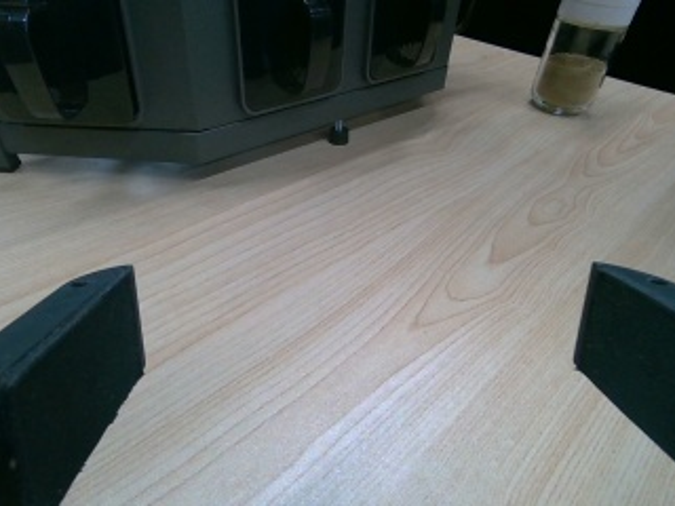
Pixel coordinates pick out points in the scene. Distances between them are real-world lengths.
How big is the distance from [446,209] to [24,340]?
0.914 feet

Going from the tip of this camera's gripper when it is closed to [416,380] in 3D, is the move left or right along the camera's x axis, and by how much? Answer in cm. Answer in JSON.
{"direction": "right", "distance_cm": 3.1}

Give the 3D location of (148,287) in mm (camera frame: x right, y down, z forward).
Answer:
(-98, 18, 232)

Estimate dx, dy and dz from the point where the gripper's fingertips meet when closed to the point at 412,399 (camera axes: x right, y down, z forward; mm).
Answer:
(28, 53, 77)

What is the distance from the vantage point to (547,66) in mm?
456

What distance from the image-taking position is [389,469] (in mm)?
166

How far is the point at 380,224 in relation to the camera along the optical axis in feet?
0.96

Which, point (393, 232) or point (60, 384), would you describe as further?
point (393, 232)

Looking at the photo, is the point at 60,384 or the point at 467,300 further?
the point at 467,300

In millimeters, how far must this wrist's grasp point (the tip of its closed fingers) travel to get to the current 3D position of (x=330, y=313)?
117

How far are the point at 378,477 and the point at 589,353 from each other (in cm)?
9.7

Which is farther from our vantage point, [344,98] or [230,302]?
[344,98]

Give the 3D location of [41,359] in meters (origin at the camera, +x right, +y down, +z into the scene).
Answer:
(-0.040, 0.014, 0.059)

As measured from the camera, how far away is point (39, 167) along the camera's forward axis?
31.4 centimetres

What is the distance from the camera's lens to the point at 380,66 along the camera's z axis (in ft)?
1.21

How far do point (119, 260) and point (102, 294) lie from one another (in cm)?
18.9

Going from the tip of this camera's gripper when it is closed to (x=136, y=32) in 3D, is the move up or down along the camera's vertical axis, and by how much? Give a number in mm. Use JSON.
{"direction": "up", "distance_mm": 129}

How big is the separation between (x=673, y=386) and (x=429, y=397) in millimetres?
122

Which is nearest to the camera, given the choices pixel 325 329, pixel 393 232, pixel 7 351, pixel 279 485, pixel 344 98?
pixel 7 351

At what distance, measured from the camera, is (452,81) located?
54.6cm

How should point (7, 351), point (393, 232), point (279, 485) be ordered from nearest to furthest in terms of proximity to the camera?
point (7, 351)
point (279, 485)
point (393, 232)

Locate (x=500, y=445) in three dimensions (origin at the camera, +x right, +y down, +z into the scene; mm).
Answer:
(62, 74, 177)

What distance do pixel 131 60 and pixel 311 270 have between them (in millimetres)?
156

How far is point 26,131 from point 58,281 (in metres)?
0.12

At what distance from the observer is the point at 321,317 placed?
8.89 inches

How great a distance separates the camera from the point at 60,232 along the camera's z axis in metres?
0.26

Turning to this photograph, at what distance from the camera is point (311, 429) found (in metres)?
0.18
